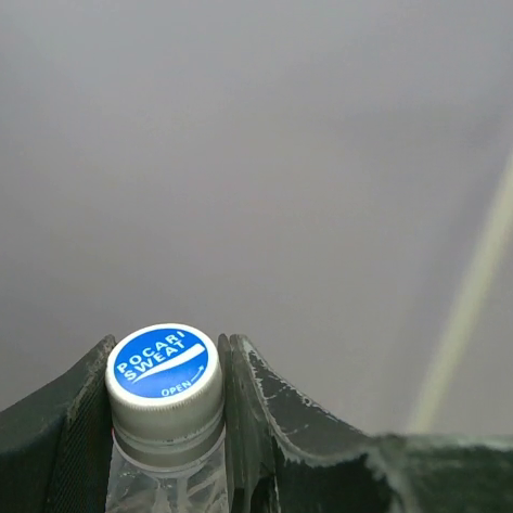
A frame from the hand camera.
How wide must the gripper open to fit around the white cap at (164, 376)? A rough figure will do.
approx. 27 mm
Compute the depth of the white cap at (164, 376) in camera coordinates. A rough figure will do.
approx. 113 mm
